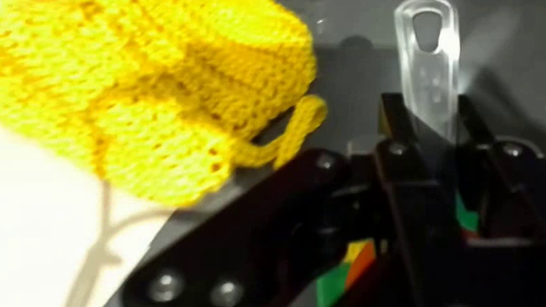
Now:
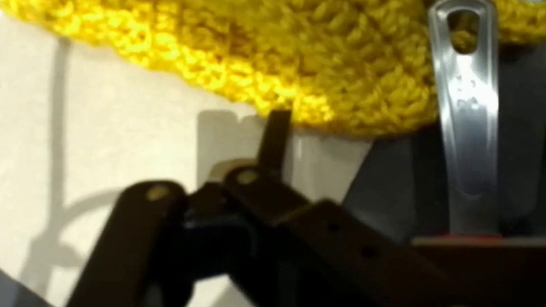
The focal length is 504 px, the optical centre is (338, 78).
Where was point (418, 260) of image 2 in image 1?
on the gripper
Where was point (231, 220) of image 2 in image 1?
on the gripper
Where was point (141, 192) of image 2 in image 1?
on the gripper
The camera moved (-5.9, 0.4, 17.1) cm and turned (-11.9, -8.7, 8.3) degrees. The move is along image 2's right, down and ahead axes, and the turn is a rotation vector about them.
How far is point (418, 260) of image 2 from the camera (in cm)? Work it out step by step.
In image 1: it moves with the camera, so can't triangulate
Depth by eye ~ 8.2 cm
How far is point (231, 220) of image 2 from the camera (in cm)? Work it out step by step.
In image 1: it moves with the camera, so can't triangulate
Depth by eye ~ 10.9 cm
